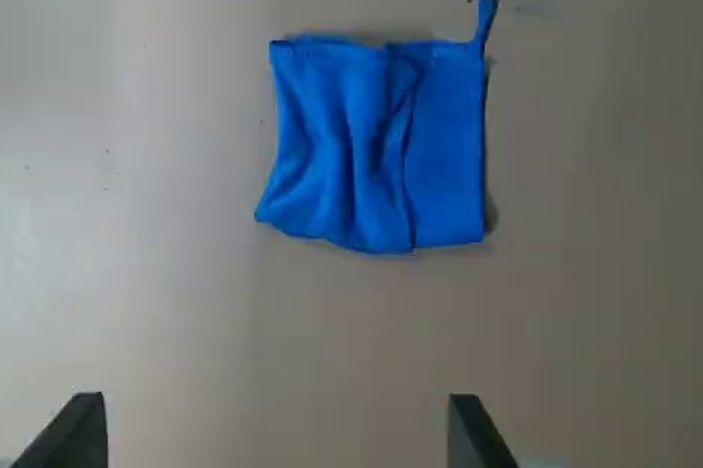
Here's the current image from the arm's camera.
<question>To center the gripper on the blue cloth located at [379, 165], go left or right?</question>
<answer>right</answer>
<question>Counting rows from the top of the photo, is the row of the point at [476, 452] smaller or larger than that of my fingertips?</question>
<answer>larger</answer>
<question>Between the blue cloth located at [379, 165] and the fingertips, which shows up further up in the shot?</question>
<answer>the blue cloth located at [379, 165]</answer>
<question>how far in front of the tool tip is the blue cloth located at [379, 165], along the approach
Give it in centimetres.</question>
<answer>25.6 centimetres</answer>
